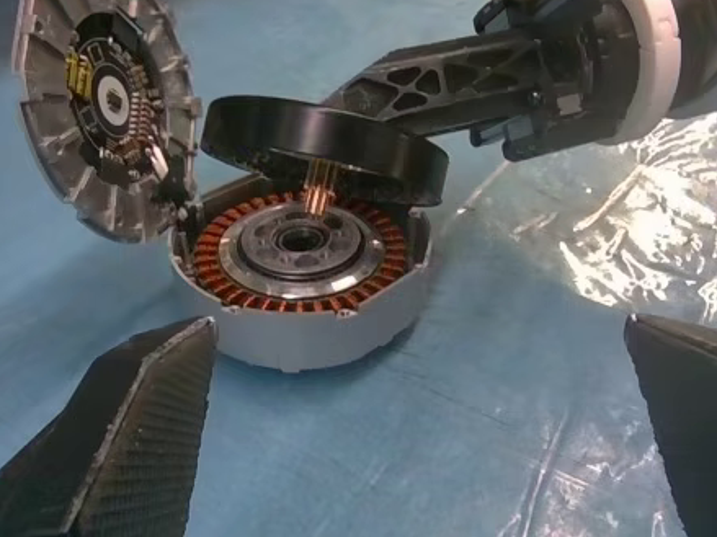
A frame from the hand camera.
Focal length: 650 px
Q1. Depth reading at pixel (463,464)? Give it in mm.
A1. 188mm

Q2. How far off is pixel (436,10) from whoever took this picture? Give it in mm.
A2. 530mm

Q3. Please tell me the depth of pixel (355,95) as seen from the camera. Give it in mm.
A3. 204mm

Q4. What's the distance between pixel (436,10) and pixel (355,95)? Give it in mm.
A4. 368mm

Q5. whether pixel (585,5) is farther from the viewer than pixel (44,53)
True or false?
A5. True

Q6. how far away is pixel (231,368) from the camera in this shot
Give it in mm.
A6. 217mm

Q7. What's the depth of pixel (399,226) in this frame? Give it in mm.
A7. 236mm

